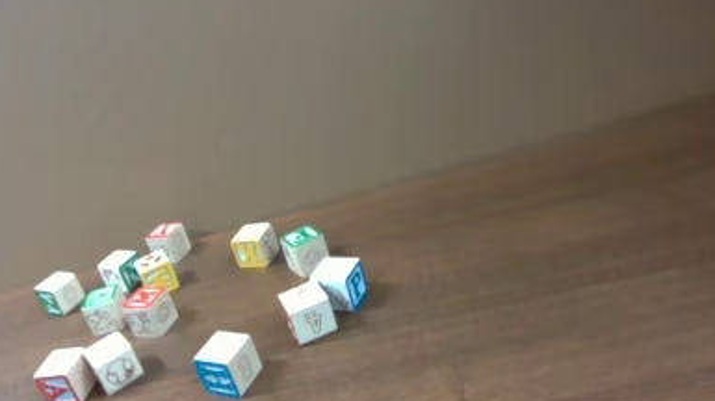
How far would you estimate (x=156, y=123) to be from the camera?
577 millimetres

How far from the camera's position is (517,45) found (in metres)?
0.599

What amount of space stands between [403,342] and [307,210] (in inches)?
9.93

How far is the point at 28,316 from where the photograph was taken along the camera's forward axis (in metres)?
0.557

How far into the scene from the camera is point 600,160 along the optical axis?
1.880 ft

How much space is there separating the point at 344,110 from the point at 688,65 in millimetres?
335

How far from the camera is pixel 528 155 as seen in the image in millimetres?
619

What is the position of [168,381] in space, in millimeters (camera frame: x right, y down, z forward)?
(-137, 131, 417)

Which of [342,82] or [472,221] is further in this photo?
[342,82]

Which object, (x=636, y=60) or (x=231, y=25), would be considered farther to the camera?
(x=636, y=60)

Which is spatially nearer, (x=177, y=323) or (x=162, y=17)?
(x=177, y=323)

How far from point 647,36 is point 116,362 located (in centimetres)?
55.8

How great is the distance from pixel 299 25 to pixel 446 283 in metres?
0.275

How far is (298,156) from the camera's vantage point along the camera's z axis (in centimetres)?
61.3

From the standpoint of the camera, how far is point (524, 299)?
415mm

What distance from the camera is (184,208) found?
618 mm

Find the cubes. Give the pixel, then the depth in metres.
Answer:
[227, 362], 0.373 metres

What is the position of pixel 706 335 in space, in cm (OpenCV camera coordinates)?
(18.9, 7.4, 35.2)
